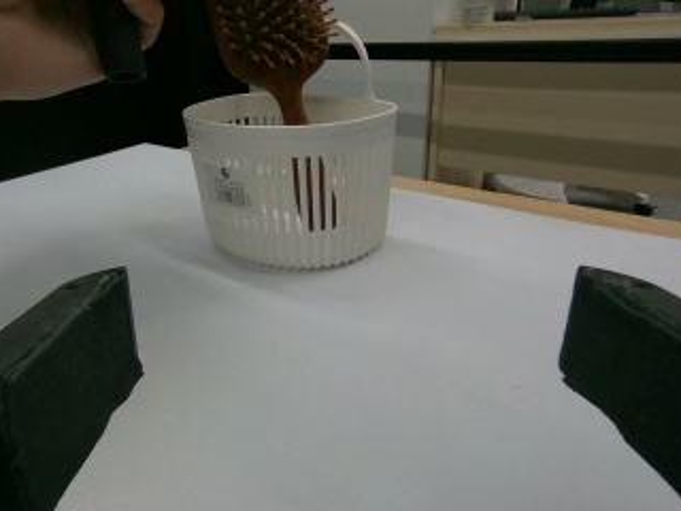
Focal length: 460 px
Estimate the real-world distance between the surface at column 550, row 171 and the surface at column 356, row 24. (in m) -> 0.747 meters
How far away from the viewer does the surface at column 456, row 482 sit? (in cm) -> 17.9 centimeters
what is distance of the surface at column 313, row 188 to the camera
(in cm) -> 29.6 centimeters
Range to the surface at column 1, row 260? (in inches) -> 13.5 inches
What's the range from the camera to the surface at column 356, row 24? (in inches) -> 58.0 inches
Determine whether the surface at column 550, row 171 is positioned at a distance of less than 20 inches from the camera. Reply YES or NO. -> NO
